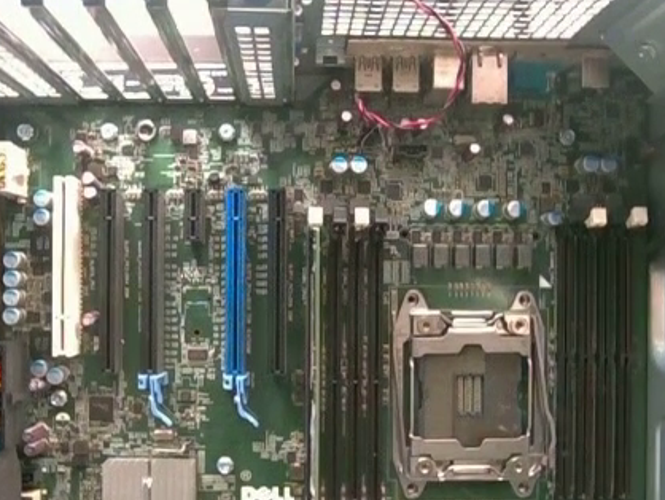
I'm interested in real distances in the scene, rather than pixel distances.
**Question:** Calculate the distance from pixel <81, 23> to pixel <632, 376>.
**Answer:** 29.6 cm

**Question:** Is pixel <43, 126> in excess of 67 cm from the lens? Answer yes or no.
**Answer:** No

**Question:** Please give distance of pixel <198, 362> from pixel <548, 497>.
**Answer:** 18.9 cm

**Question:** Camera-to-pixel <548, 497> range?
**Answer:** 31.2 cm

